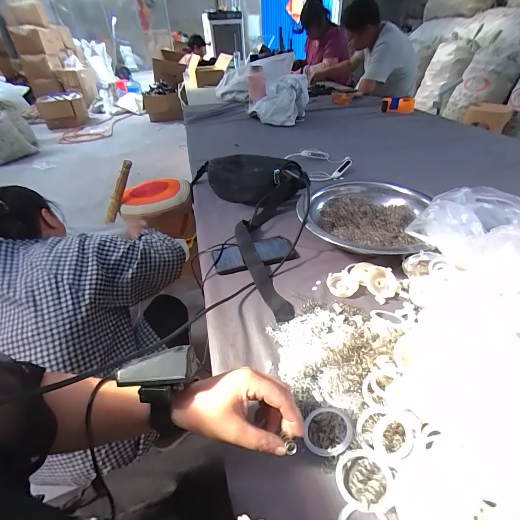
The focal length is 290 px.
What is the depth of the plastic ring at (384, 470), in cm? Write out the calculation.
Edge pixels: (364, 449), (364, 512)
Real size across the view ≈ 6.4 cm
Size in the image = 512 - 449 = 63 px
Depth = focal length × real size / size in the image = 290 × 6.4 / 63 = 29.5 cm
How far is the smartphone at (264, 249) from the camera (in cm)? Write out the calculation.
Edge pixels: (214, 267), (295, 250)
Real size across the view ≈ 17.3 cm
Size in the image = √((295 - 214)² + (267 - 250)²) = 83 px
Depth = focal length × real size / size in the image = 290 × 17.3 / 83 = 60.4 cm
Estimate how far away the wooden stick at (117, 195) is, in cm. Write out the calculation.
Edge pixels: (128, 159), (109, 223)
Real size across the view ≈ 28.1 cm
Size in the image = √((128 - 109)² + (223 - 159)²) = 67 px
Depth = focal length × real size / size in the image = 290 × 28.1 / 67 = 121.6 cm
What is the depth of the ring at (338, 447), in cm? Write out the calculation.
Edge pixels: (328, 406), (328, 457)
Real size across the view ≈ 5.8 cm
Size in the image = 457 - 406 = 51 px
Depth = focal length × real size / size in the image = 290 × 5.8 / 51 = 33.0 cm
